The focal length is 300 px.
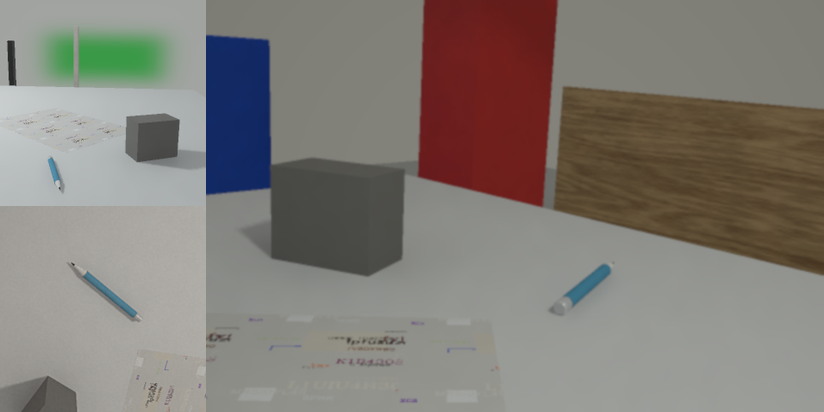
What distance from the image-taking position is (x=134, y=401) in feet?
1.444

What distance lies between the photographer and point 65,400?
387 millimetres

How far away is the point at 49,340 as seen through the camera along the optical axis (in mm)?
398

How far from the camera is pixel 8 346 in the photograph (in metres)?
0.394

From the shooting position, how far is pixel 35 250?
36.3 cm

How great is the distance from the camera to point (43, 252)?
0.365m

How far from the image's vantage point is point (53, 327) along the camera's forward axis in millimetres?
394

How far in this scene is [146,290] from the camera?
39.4cm
